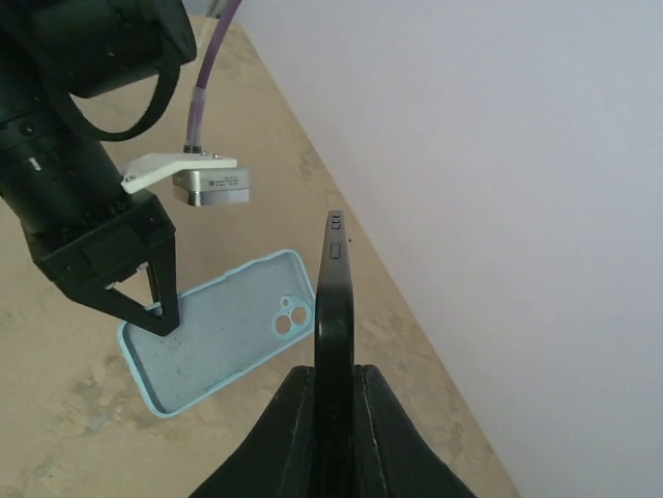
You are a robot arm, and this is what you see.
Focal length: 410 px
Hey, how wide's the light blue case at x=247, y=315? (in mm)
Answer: approximately 79 millimetres
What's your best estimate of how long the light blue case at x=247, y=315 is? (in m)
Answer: approximately 0.158 metres
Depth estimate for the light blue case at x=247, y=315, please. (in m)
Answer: approximately 0.336 metres
